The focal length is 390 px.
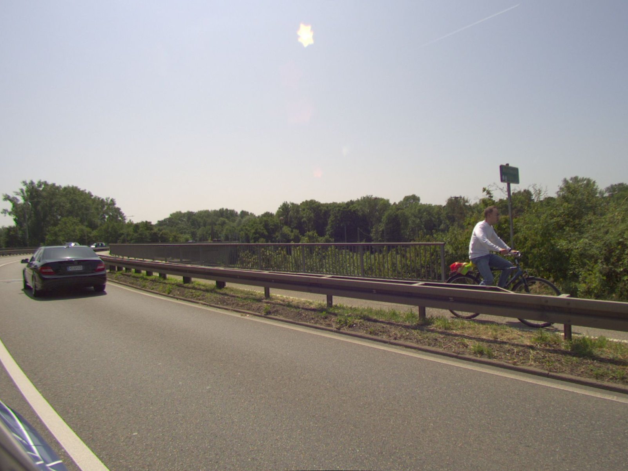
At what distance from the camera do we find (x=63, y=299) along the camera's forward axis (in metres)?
10.9

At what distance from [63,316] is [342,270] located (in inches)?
255

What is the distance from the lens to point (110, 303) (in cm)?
1018

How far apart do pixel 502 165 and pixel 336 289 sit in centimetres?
410

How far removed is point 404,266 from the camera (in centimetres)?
1029

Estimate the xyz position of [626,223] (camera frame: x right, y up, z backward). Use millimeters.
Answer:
(5889, 215, -7091)

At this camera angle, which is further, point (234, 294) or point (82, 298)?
point (82, 298)

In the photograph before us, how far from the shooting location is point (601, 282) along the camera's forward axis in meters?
6.43

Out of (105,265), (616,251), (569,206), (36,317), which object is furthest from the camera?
(105,265)

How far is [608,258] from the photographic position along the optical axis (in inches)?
279

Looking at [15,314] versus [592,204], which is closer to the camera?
[592,204]

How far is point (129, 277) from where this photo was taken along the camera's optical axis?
584 inches

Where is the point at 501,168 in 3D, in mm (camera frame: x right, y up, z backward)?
(3639, 1251, -7416)

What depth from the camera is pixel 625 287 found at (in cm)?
675

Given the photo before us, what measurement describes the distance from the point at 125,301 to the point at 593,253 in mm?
10640

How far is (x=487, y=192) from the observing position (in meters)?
13.7

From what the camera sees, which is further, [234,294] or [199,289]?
[199,289]

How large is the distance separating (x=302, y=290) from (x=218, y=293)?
3.20 meters

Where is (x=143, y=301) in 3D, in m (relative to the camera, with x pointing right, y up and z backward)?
(-4.39, -1.66, -10.33)

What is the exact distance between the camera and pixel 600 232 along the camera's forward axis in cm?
710

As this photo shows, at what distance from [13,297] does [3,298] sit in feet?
0.91

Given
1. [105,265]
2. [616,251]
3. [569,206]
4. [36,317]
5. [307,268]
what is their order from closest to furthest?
[616,251] < [569,206] < [36,317] < [105,265] < [307,268]

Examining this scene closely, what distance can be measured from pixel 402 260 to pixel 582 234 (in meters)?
4.00
